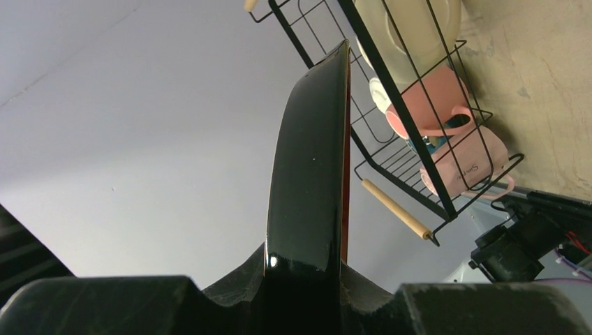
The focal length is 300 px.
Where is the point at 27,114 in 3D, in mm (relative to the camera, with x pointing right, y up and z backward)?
(-624, 130, -682)

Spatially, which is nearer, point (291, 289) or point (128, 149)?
point (291, 289)

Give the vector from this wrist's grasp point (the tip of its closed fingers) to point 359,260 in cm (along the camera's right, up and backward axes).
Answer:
(15.8, -20.1, -65.8)

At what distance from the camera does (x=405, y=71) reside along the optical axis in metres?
0.373

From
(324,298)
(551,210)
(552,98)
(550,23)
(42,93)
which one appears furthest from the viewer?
(42,93)

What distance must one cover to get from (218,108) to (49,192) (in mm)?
455

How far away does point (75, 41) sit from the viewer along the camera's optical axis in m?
0.659

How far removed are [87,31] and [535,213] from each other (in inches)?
37.59

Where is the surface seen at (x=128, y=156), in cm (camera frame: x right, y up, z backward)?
(-41.5, 3.5, -72.3)

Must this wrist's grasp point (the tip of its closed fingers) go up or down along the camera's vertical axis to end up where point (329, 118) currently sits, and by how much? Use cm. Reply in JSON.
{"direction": "up", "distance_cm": 5.3}

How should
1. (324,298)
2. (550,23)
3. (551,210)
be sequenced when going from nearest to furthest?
(324,298) < (550,23) < (551,210)

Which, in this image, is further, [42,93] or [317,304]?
[42,93]

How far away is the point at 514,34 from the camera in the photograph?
0.345 m

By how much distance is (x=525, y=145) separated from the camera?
45.1cm

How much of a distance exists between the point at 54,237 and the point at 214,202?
40.3 cm

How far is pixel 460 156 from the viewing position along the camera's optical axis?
1.460 ft

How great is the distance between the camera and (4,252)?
1.340 meters

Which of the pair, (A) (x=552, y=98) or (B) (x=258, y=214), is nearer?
(A) (x=552, y=98)

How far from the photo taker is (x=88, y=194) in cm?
72.9

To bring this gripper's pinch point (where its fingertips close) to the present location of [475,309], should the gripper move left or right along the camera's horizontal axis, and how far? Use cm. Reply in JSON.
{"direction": "right", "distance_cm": 2.0}

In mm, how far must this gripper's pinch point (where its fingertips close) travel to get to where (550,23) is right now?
352

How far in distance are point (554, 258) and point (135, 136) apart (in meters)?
0.923

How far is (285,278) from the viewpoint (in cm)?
8.7

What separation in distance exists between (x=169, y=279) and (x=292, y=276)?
2.24 inches

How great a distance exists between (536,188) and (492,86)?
20.0 centimetres

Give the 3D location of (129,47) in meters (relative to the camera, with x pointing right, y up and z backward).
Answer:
(-0.393, 0.283, -0.686)

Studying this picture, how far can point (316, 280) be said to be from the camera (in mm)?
83
